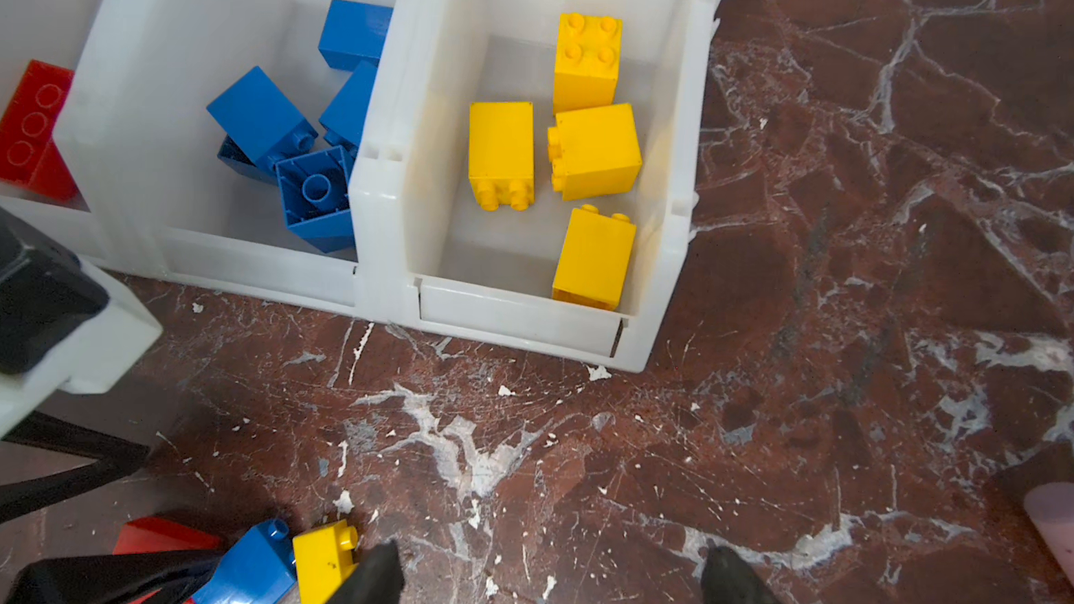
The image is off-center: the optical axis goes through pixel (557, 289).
Give the pink cylinder's coordinates in the camera frame, in cm, with axes x right, y down, z forward.
(22.8, 8.7, 20.3)
